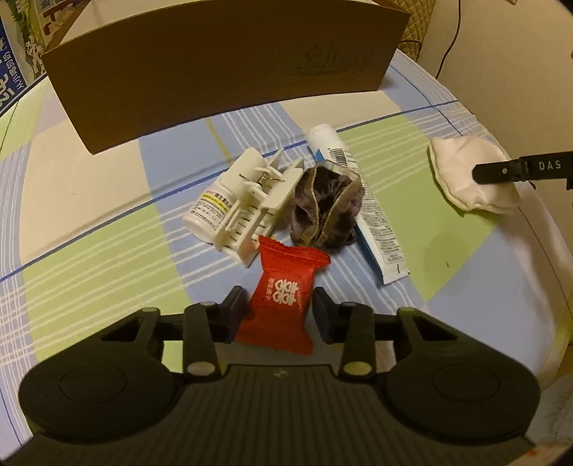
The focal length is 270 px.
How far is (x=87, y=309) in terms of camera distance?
15.0cm

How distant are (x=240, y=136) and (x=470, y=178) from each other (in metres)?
0.224

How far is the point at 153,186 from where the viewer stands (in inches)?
7.86

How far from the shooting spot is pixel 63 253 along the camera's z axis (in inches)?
6.44

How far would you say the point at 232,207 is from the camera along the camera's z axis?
0.536 feet

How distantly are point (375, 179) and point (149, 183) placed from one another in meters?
0.196

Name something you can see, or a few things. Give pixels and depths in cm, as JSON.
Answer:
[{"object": "red packet", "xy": [283, 297], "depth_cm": 14.5}, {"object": "checked cloth", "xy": [90, 251], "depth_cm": 16.9}]

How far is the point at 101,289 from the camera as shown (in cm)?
15.9

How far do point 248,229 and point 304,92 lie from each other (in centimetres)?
18.3

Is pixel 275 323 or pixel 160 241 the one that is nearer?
pixel 275 323

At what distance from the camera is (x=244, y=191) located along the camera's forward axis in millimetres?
163

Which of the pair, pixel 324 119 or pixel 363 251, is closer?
pixel 363 251

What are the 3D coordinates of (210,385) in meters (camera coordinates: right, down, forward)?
(-0.016, 0.037, 0.053)

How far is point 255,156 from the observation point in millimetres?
170

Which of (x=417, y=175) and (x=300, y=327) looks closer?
(x=300, y=327)

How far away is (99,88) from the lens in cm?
15.3

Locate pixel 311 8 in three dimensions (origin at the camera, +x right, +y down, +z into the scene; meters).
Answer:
(0.026, -0.181, 0.164)

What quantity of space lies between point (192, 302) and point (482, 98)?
0.945 m
